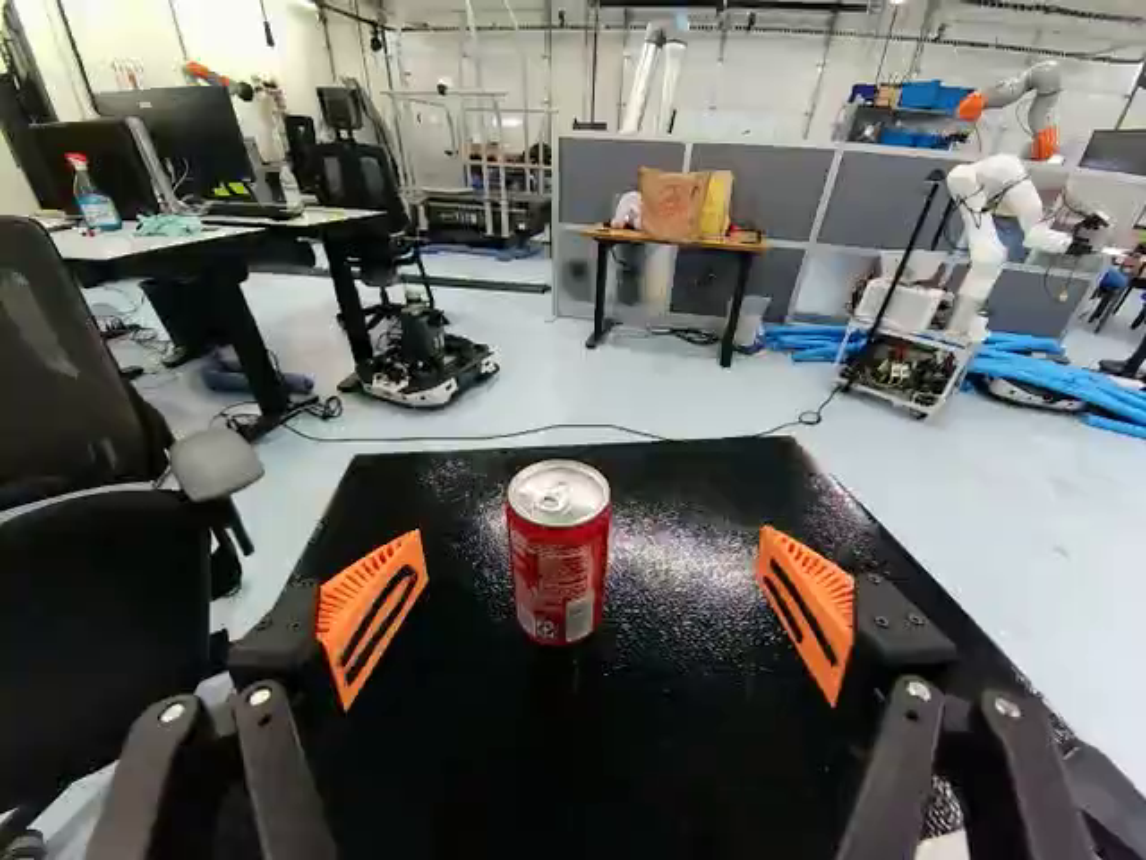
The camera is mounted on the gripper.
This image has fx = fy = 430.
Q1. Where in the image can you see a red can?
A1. x=561, y=581

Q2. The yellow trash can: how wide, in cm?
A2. No yellow trash can in view, so I can't say.

